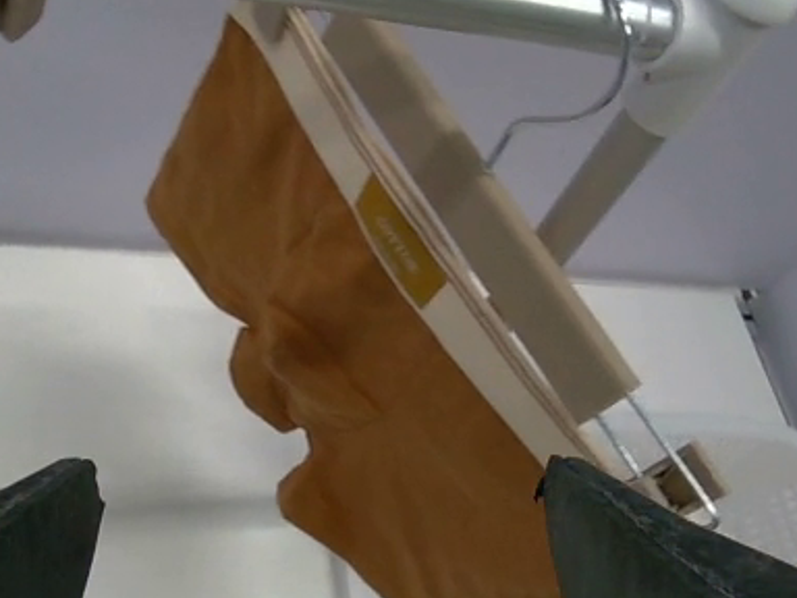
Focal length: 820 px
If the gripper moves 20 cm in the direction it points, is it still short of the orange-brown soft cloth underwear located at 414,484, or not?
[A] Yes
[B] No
B

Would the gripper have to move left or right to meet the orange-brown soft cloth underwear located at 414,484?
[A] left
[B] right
B

